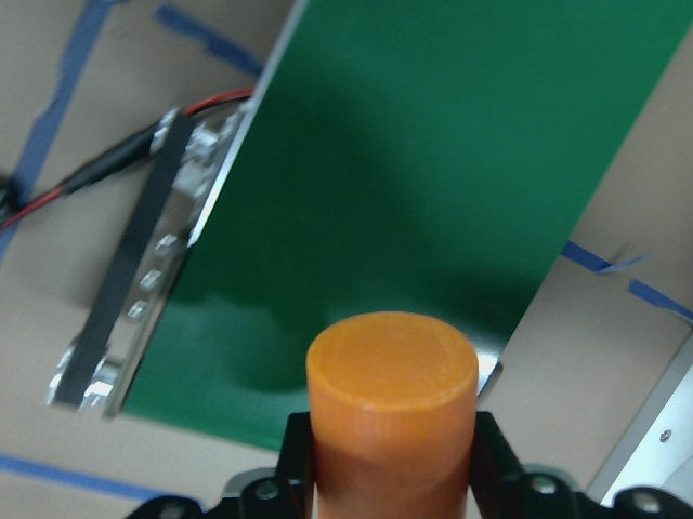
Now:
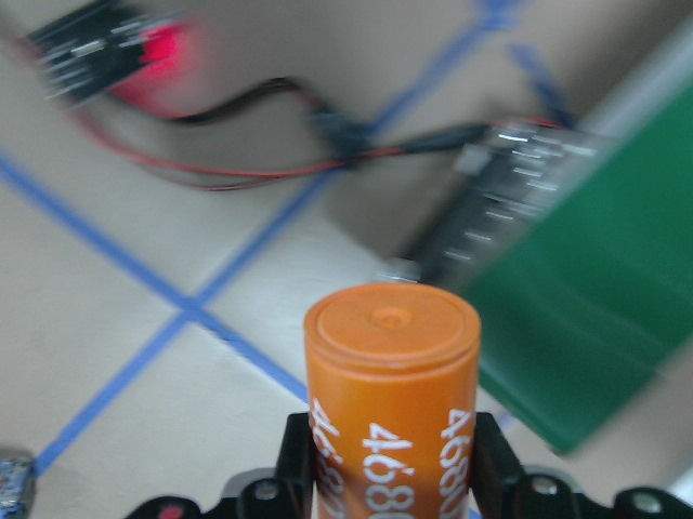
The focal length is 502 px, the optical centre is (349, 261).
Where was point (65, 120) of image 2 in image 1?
out of view
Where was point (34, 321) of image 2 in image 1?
out of view
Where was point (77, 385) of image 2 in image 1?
out of view
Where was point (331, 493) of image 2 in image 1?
moved
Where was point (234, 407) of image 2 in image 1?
out of view
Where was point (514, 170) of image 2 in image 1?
[173, 178]
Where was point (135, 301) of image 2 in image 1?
out of view
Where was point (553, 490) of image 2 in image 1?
on the gripper
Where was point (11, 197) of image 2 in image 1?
out of view
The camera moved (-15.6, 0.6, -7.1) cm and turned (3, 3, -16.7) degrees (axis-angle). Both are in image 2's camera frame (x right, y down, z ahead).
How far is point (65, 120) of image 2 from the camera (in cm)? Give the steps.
Same point in image 1: out of view, so can't triangulate
Depth by eye ~ 25.6 cm
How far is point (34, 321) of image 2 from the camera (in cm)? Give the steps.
Same point in image 1: out of view, so can't triangulate
Depth by eye ~ 28.7 cm
